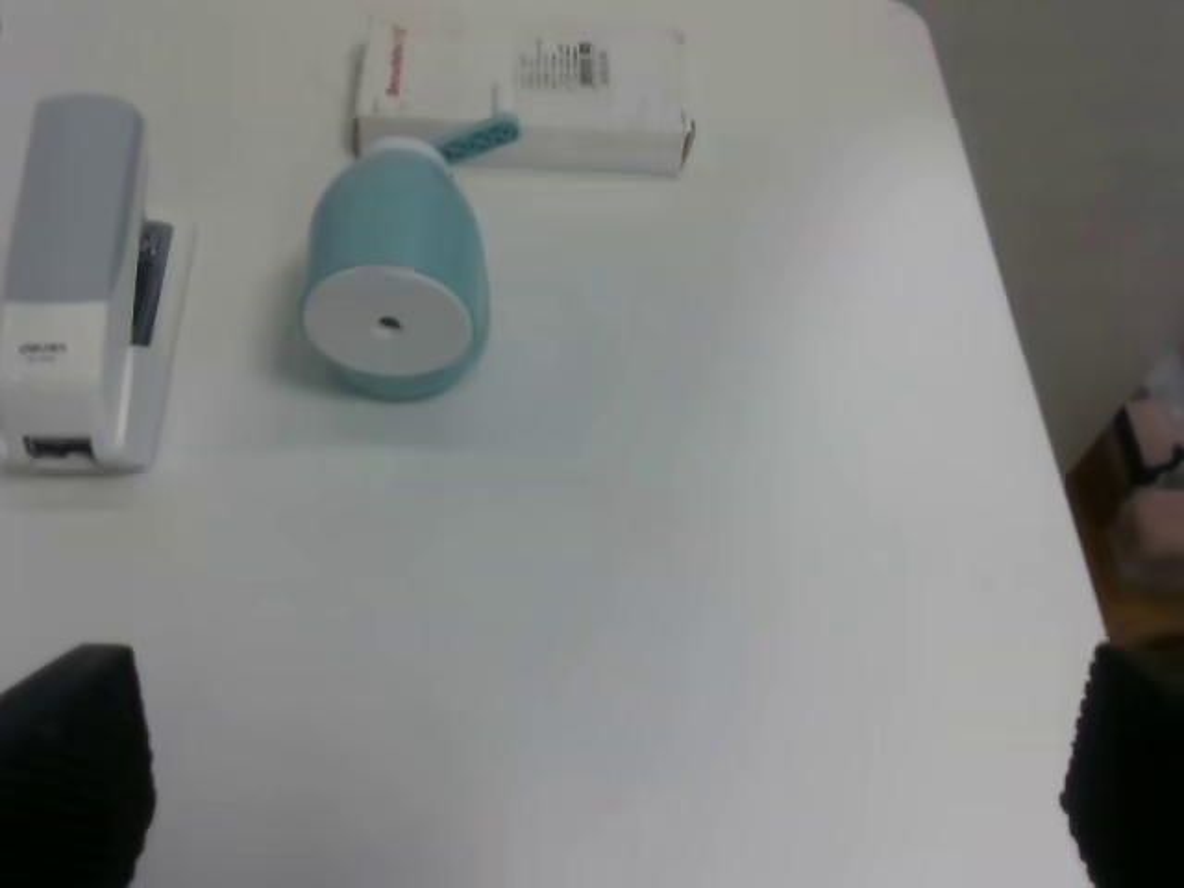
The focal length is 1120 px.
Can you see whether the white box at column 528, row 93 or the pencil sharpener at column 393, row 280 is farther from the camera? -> The white box
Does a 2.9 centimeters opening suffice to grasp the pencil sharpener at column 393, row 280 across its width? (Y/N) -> N
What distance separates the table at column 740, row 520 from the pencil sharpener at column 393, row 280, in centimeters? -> Roughly 16.0 centimeters
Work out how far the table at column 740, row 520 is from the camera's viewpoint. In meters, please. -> Roughly 0.435 meters
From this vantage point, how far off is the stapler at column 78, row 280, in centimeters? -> Roughly 39.1 centimeters
